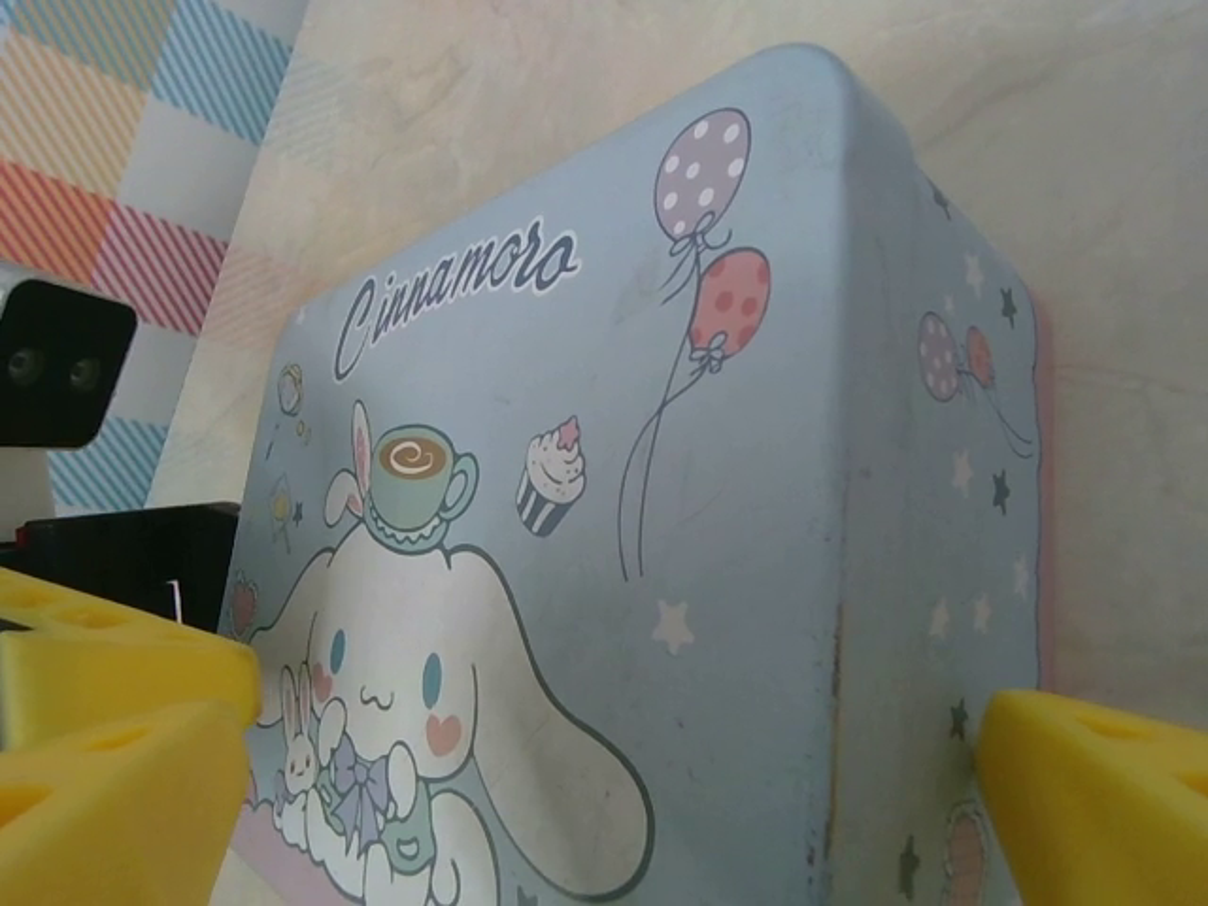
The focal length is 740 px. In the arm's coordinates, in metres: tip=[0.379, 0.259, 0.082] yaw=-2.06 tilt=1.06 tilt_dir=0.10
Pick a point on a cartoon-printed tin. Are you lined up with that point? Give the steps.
Cartoon-printed tin: pixel (638, 565)
Spot straight below the gripper: (607, 735)
Gap right in the image: about 0.010 m
Gap up in the image: about 0.019 m
Image right, in the arm's axes = (cos(yaw), sin(yaw)) = (cos(-2.06), sin(-2.06)) = (-0.470, -0.883)
Image up, in the arm's axes = (-sin(yaw), cos(yaw)) = (0.883, -0.470)
Move = gap right * image right + gap up * image up = 0.010 * (-0.470, -0.883) + 0.019 * (0.883, -0.470) = (0.012, -0.018) m
Goal = tip + move = (0.379, 0.259) + (0.012, -0.018) = (0.391, 0.241) m
Distance to move = sqrt(0.012^2 + (-0.018)^2) = 0.022 m
Lined up (within 0.02 m)? 0.022 >= 0.02, so no
